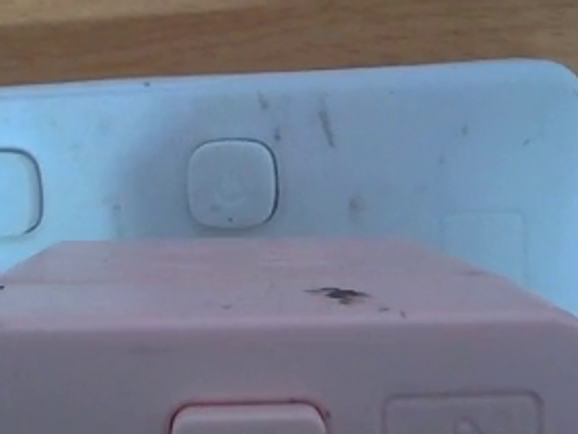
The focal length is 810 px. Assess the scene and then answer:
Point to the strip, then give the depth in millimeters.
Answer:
[410,138], 137 millimeters

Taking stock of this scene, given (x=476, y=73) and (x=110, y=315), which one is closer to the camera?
(x=110, y=315)

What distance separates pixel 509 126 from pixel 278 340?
83 millimetres

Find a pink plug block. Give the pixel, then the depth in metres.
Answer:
(241, 385), 0.067 metres

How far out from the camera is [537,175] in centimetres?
13.8

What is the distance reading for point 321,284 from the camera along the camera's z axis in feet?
0.278

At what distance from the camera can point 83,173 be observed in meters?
0.139

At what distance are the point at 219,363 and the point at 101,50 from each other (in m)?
0.114

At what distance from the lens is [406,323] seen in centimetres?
6.9

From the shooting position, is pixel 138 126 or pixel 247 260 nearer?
pixel 247 260

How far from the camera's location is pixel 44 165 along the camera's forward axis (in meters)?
0.139

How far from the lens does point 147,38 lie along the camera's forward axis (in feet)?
0.540

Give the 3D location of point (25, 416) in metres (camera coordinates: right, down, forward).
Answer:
(-0.021, 0.016, 0.065)

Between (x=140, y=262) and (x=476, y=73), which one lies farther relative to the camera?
(x=476, y=73)

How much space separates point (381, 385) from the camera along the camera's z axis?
2.70 inches

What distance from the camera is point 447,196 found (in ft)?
0.455

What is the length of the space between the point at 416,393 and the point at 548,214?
7.9 centimetres

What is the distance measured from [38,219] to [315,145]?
0.165 ft

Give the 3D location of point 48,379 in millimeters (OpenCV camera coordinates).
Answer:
(-19, 13, 65)
